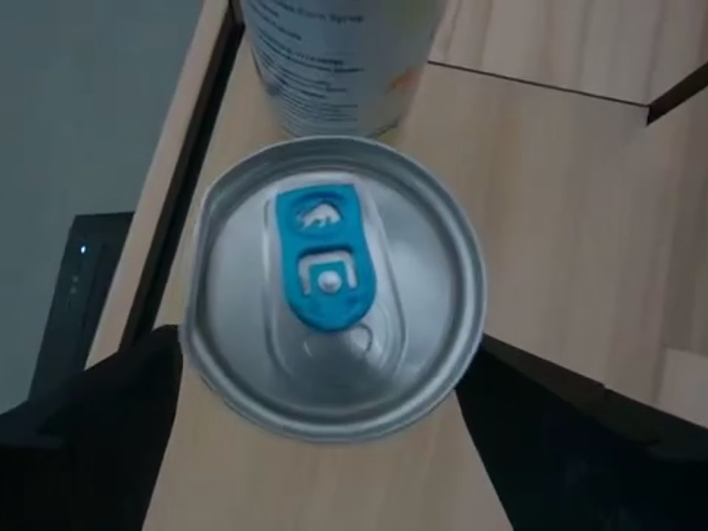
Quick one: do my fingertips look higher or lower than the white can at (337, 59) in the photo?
Lower
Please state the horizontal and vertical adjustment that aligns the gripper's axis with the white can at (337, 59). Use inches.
0.1 inches right; 2.5 inches up
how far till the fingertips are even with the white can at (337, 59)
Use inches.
Roughly 1.2 inches
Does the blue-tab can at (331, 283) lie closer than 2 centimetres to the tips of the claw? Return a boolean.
False
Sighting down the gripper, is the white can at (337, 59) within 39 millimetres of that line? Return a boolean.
False
